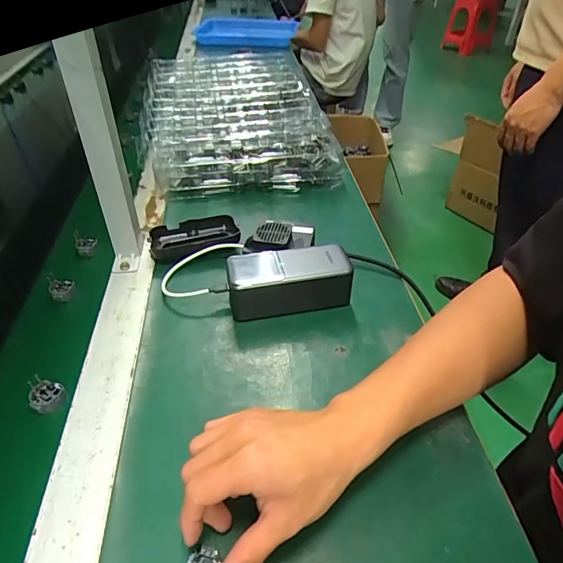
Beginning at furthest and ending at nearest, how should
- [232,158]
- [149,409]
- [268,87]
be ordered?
[268,87], [232,158], [149,409]

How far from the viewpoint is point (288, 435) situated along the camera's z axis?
289 mm

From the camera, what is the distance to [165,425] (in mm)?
370

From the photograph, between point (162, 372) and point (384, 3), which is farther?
point (384, 3)

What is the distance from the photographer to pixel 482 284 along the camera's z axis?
389 mm

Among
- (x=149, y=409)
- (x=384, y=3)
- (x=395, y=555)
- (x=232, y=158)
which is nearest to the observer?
(x=395, y=555)

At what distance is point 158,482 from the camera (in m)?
0.336

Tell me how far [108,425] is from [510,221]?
3.165ft

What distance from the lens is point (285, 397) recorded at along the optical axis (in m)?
0.395

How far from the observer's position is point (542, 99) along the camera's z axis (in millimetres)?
783

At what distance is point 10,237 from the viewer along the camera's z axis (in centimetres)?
97.1

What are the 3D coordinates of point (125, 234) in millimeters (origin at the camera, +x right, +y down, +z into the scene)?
(-185, -56, 517)

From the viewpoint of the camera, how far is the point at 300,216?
67.3 cm

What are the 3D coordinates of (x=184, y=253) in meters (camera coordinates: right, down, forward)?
(-0.117, -0.034, 0.524)

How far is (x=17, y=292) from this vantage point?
1003mm

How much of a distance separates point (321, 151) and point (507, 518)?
20.05 inches

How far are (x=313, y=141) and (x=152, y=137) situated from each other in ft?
0.768

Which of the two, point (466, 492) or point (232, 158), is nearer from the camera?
point (466, 492)

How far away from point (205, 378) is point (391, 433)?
178mm

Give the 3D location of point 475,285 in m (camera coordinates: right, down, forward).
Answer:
(0.176, 0.004, 0.395)

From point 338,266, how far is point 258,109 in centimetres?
36.1

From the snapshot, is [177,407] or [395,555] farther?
[177,407]

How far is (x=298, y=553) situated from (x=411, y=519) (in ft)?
0.283
